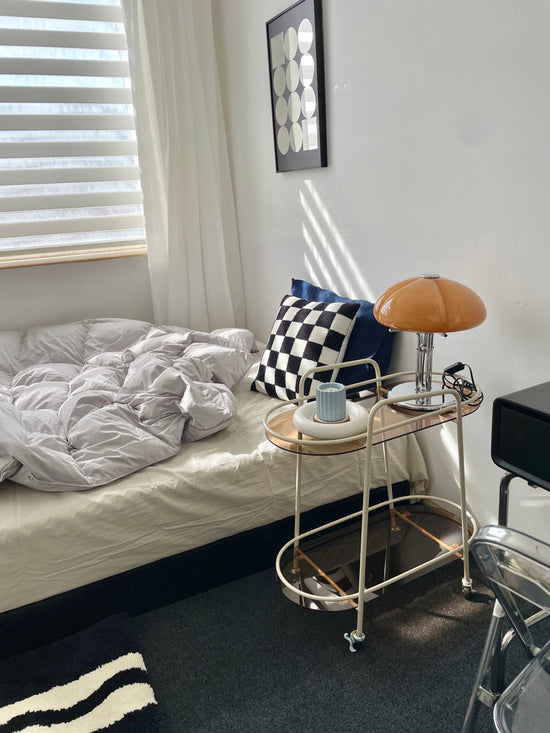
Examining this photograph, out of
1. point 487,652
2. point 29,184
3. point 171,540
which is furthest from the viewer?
point 29,184

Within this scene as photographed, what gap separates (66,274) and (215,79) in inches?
49.6

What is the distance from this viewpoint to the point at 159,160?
9.51 feet

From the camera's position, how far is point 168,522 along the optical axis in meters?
1.67

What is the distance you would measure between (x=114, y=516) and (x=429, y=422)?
91 centimetres

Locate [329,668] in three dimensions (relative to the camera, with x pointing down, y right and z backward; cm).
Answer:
(79, 14, -148)

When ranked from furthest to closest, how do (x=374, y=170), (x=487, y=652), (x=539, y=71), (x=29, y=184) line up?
1. (x=29, y=184)
2. (x=374, y=170)
3. (x=539, y=71)
4. (x=487, y=652)

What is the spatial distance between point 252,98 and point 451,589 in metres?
2.32

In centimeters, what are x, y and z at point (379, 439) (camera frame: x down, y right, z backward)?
(19, 27, -148)

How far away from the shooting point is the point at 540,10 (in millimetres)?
1381

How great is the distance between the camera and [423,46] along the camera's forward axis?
173 cm

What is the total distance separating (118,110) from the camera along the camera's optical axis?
9.59ft

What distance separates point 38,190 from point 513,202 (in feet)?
7.57

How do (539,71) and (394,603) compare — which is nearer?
(539,71)

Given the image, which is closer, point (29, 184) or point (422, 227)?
point (422, 227)

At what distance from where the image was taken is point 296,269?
8.70ft

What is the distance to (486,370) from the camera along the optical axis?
1.74 metres

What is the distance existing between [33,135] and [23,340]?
1.02 meters

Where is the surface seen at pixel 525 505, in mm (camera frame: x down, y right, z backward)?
(413, 744, -1685)

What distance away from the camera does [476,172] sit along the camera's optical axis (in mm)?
1641

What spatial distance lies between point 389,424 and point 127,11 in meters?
2.41

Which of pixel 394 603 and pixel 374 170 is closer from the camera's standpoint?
pixel 394 603

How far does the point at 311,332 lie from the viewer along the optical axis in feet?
6.90
